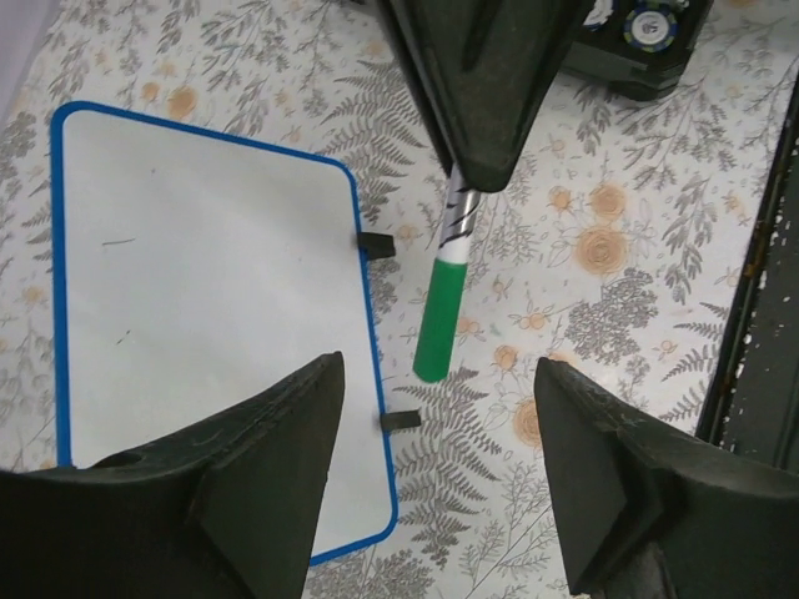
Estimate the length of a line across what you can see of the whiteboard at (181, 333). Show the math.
True span ≈ 20.9 cm
Opposite edges: (55, 337), (374, 327)
Apparent span = √((374 - 55)² + (337 - 327)²) = 319 px
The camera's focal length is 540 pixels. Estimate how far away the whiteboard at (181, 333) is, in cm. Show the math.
Depth = focal length · true span / apparent span = 540 · 20.9 / 319 = 35.4 cm
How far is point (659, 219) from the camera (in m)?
0.436
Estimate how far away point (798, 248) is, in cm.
41.7
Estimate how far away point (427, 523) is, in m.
0.424
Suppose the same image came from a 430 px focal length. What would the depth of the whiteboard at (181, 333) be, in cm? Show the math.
Depth = focal length · true span / apparent span = 430 · 20.9 / 319 = 28.2 cm
